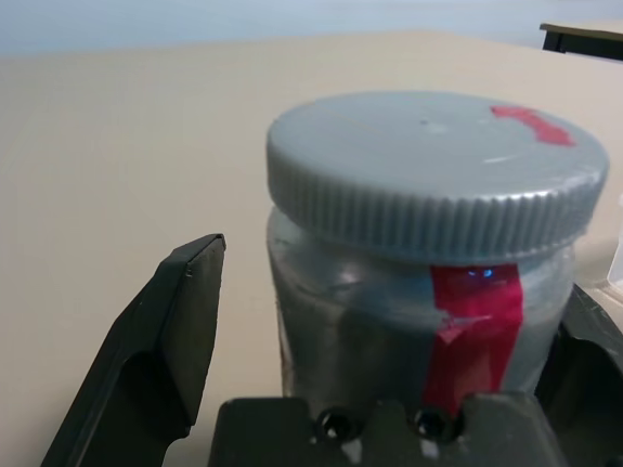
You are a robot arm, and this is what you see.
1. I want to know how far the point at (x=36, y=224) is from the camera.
around 240mm
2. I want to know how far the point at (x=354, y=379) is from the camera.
around 79mm
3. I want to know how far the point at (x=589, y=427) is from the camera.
around 74mm
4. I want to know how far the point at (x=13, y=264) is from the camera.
around 209mm
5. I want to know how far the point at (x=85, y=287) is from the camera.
around 197mm
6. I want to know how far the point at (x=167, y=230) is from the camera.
around 242mm
